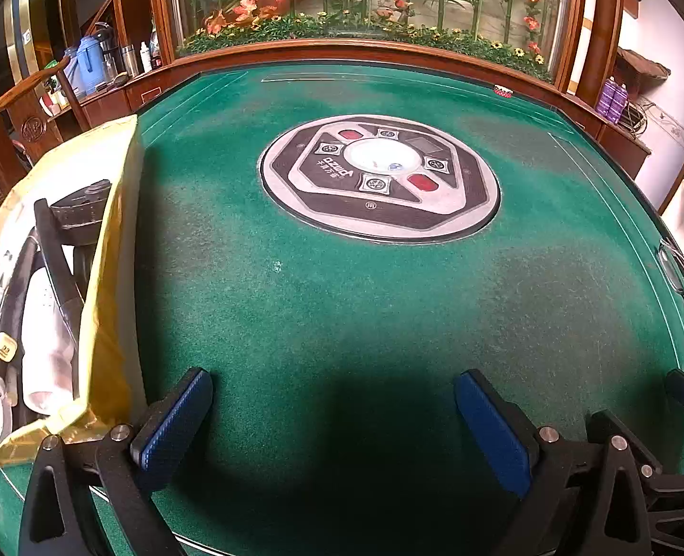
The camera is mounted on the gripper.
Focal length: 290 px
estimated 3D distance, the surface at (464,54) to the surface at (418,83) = 0.857m
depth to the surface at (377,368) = 0.118m
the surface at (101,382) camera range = 0.069m
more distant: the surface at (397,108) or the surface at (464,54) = The surface at (464,54)
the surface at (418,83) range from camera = 0.397m
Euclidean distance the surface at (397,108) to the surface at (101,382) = 0.368m
